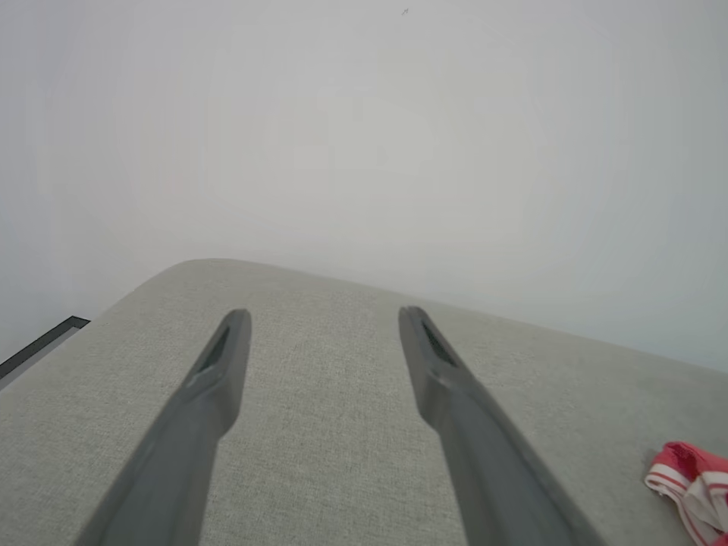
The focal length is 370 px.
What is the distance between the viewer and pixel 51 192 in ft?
2.268

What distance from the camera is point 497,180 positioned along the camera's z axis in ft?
1.751

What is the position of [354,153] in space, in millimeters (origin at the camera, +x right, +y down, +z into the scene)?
(-15, -179, 552)

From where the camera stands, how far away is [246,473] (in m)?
0.234

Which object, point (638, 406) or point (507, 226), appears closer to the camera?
point (638, 406)

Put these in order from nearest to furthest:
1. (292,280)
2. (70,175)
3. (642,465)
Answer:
(642,465)
(292,280)
(70,175)

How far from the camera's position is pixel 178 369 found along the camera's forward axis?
1.004 feet

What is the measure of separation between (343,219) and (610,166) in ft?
1.217

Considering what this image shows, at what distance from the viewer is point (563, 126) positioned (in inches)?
19.35

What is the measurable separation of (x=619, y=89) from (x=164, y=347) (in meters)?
0.590

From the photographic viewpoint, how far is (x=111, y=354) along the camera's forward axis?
31.3cm

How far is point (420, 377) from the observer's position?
0.279 feet

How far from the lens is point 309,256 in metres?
0.642

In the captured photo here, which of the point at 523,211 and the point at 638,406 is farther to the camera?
the point at 523,211

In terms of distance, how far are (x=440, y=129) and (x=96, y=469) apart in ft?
1.706

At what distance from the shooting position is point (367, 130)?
0.536m

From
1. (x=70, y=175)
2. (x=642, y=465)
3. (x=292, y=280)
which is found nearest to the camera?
(x=642, y=465)

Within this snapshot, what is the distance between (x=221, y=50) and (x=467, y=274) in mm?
508

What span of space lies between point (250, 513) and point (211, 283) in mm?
294

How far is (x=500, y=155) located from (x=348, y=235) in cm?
25.1

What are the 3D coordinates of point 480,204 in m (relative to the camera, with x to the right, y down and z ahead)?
(0.166, -0.100, 0.552)

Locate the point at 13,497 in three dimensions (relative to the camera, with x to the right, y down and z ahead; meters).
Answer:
(-0.207, 0.134, 0.194)

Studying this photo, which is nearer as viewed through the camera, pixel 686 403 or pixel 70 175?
pixel 686 403
